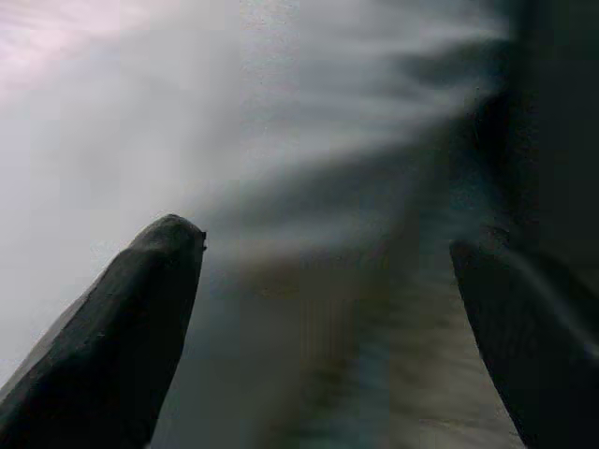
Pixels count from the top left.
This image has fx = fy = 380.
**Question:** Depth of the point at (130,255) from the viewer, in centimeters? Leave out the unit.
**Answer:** 7.2

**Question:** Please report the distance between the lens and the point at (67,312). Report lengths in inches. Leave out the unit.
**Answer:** 2.4

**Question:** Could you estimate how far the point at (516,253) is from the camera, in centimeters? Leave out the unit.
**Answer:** 7.5

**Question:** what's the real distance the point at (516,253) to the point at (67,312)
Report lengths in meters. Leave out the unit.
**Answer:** 0.081

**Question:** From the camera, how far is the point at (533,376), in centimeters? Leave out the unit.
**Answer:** 6.7

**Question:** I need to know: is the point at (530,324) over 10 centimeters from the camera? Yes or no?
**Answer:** No.

